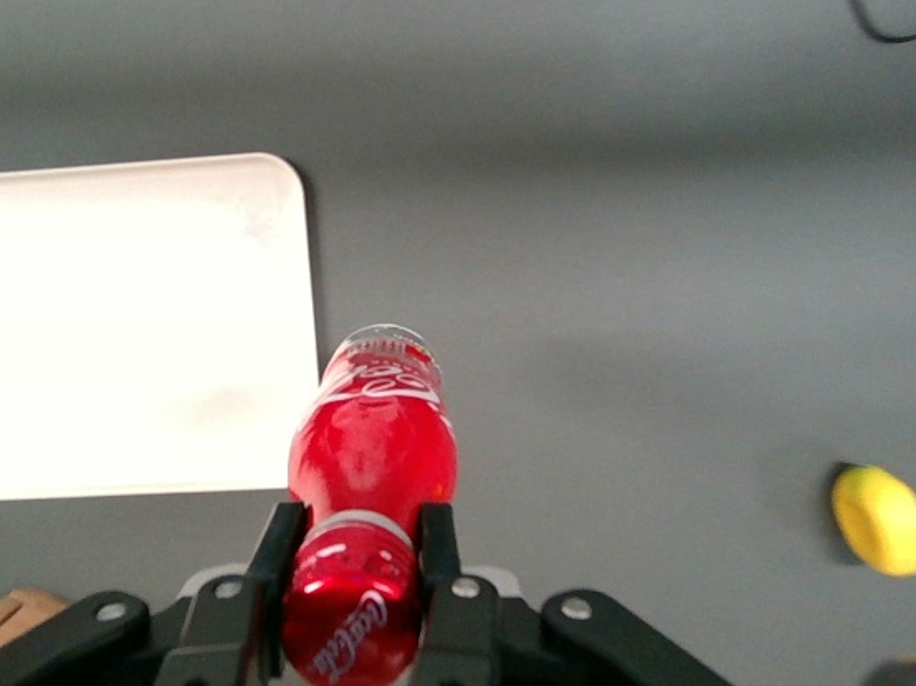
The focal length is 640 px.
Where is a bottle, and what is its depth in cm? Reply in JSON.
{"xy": [374, 448], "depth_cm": 15.4}
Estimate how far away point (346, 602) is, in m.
0.110
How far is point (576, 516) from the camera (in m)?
0.519
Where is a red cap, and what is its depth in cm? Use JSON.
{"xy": [351, 600], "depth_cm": 11.0}
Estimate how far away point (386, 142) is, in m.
0.483
